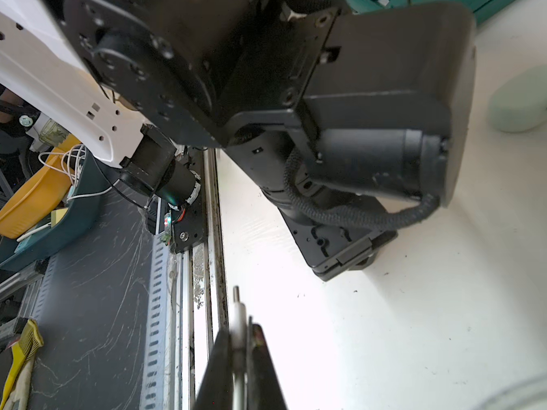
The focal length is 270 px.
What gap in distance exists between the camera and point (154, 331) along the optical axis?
36.9cm

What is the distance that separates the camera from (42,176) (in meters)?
0.572

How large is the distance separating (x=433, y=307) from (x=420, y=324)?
0.057ft

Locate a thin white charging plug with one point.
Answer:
[236,308]

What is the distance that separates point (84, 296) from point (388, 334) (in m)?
0.511

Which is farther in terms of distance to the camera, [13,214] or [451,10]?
[13,214]

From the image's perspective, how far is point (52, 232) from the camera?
0.533 metres

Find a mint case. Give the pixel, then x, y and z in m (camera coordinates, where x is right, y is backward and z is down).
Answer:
(529, 97), at (0.231, -0.282, -0.094)

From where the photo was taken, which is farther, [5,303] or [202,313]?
[5,303]

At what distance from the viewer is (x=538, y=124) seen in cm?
27.1

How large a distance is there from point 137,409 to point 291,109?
0.395 meters

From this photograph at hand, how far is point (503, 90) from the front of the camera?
29.4 centimetres

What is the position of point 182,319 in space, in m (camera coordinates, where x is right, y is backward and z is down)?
(-0.122, -0.357, 0.141)

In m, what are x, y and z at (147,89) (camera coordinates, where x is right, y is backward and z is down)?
(-0.054, -0.107, -0.046)

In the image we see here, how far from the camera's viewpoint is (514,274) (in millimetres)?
238

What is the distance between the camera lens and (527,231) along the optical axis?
24.5 centimetres

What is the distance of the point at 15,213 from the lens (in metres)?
0.578

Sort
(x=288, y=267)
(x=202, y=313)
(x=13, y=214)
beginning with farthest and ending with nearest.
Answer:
(x=13, y=214) → (x=202, y=313) → (x=288, y=267)

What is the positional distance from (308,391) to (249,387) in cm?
22.6
